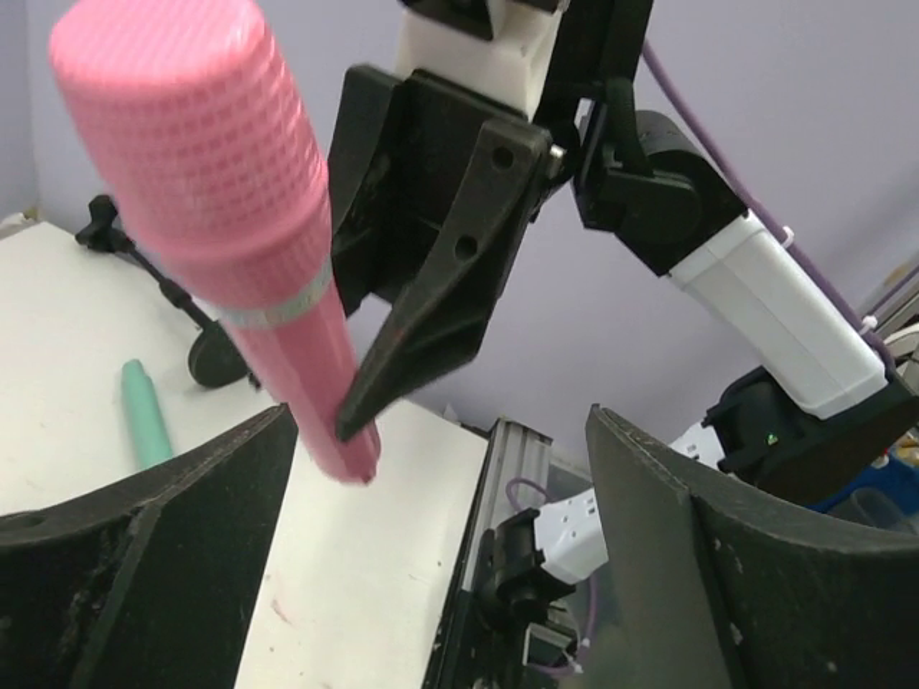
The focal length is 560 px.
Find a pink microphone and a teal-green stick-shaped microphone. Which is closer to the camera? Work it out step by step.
Pink microphone: at (187, 108), depth ≈ 9.4 cm
Teal-green stick-shaped microphone: at (138, 394), depth ≈ 61.6 cm
Compare the depths: 9.4 < 61.6
Closer: pink microphone
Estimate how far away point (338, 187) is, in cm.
21.1
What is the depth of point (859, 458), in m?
0.38
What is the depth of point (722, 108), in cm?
56.8
